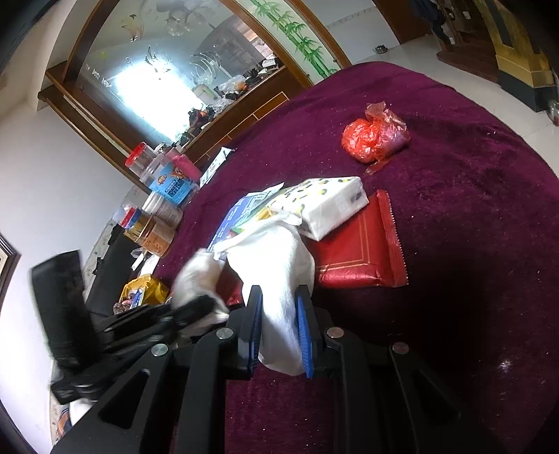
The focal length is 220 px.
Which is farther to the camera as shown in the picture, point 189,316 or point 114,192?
point 114,192

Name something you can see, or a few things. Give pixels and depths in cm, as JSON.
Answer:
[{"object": "flat red foil pouch", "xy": [363, 251], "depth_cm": 12.1}, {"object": "crumpled red plastic bag", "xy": [374, 136], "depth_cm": 17.4}]

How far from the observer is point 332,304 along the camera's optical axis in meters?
0.143

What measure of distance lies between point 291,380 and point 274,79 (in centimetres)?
118.1

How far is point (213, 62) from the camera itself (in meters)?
0.922

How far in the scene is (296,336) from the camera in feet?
0.308

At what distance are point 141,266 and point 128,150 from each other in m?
1.242

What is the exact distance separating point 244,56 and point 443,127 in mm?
1234

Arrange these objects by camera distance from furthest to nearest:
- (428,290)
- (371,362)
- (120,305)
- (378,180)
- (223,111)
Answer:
(223,111) > (120,305) > (378,180) > (428,290) > (371,362)

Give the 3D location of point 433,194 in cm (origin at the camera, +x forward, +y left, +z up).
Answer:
(13.3, -11.9, 3.1)

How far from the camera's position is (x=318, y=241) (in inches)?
5.37

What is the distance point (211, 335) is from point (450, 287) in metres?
0.129

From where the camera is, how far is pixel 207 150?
1.220 metres

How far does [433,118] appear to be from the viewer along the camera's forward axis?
15.6 cm

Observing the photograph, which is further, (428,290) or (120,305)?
(120,305)

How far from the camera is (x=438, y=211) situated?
0.123 m

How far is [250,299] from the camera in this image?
3.87 inches

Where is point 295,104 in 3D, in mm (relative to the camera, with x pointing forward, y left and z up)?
(478, -43, 336)
